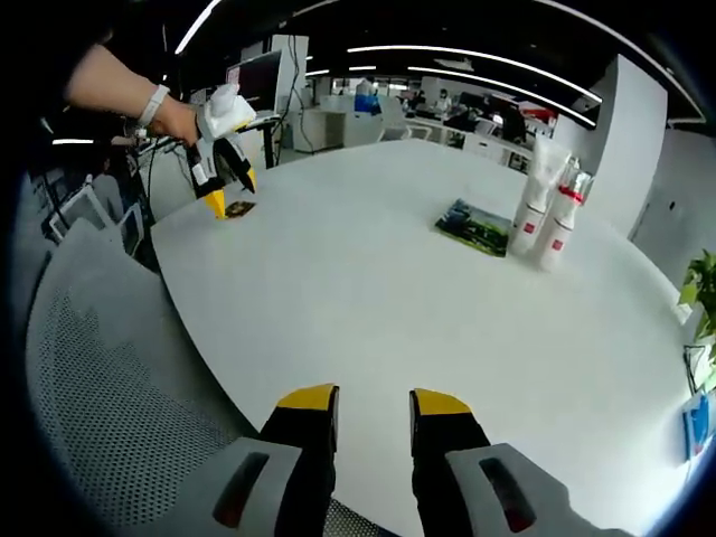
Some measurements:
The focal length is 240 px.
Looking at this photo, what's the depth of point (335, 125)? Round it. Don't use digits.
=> Three hundred two centimetres
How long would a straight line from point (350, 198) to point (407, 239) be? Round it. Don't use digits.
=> Fifteen centimetres
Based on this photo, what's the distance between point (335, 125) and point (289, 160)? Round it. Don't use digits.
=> Ninety-three centimetres
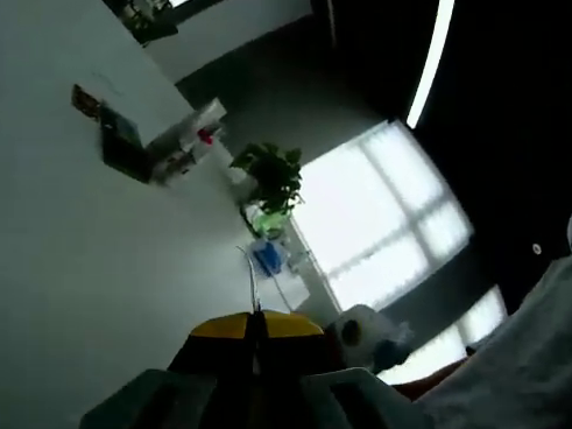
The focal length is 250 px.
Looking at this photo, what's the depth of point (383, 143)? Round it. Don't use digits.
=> Two hundred seventy-one centimetres
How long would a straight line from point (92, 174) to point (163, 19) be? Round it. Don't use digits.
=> Three hundred three centimetres
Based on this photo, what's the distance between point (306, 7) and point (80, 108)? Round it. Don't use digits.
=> Three hundred twenty-eight centimetres
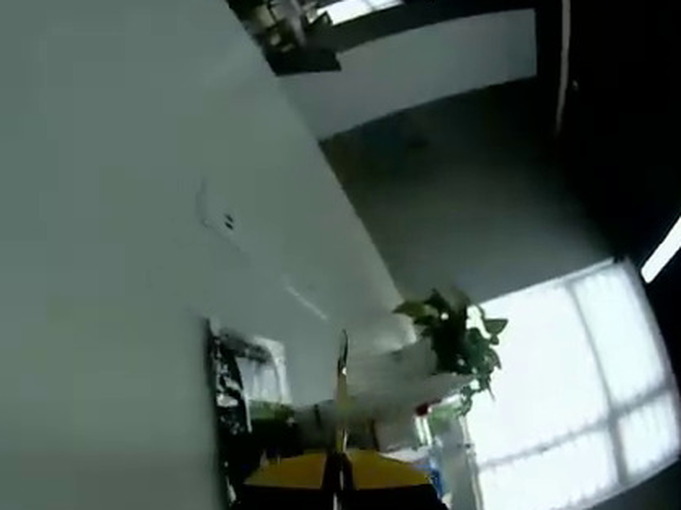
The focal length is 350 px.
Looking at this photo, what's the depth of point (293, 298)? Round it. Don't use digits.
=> Forty-three centimetres
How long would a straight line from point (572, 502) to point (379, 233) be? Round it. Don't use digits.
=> Two hundred sixty-five centimetres
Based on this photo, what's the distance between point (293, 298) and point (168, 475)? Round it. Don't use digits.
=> Twenty-nine centimetres
